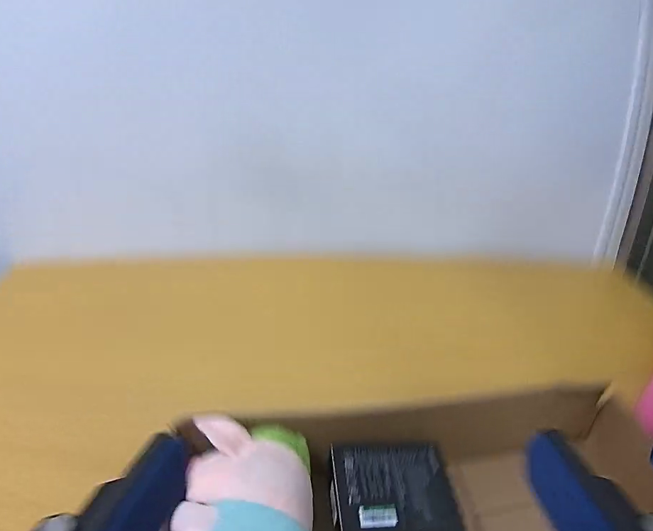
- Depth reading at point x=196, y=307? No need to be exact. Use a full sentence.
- The estimated depth of point x=196, y=307 from the camera is 24 inches.
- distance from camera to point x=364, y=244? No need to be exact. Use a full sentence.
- From the lens, point x=364, y=244 is about 33 inches away.
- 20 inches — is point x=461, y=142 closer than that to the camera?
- Nope.
